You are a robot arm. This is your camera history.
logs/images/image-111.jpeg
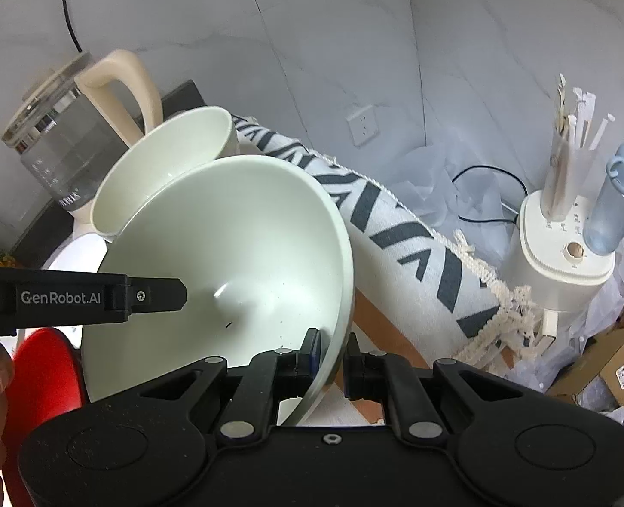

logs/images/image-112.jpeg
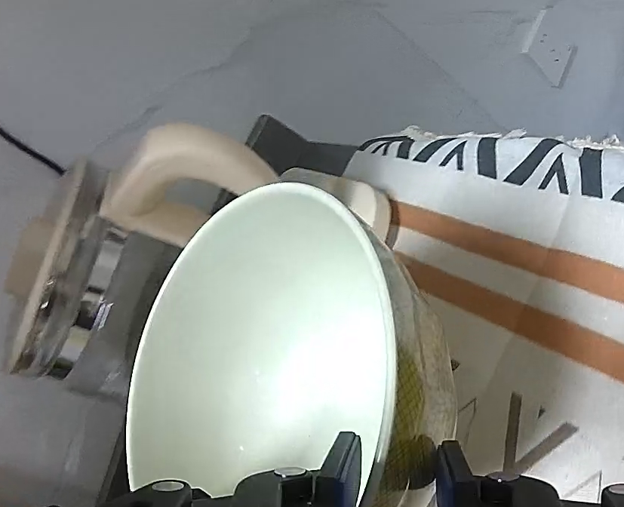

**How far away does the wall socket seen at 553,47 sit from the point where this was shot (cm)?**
70.1 cm.

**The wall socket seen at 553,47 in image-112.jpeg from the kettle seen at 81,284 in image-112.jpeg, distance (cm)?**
68.7 cm.

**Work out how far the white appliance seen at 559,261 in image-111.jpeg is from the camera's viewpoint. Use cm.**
39.5 cm.

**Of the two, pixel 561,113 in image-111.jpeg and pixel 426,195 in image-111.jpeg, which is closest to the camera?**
Pixel 561,113 in image-111.jpeg.

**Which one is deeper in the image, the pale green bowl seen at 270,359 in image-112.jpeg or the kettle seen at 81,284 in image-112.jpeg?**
The kettle.

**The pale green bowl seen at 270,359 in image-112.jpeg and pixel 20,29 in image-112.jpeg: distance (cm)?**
36.8 cm.

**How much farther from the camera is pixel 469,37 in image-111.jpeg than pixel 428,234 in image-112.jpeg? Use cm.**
18.4 cm.

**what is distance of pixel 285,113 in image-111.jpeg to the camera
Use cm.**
59.8 cm.

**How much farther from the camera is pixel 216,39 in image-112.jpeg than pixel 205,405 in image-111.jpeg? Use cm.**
41.3 cm.

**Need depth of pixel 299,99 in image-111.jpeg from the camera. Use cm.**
59.5 cm.

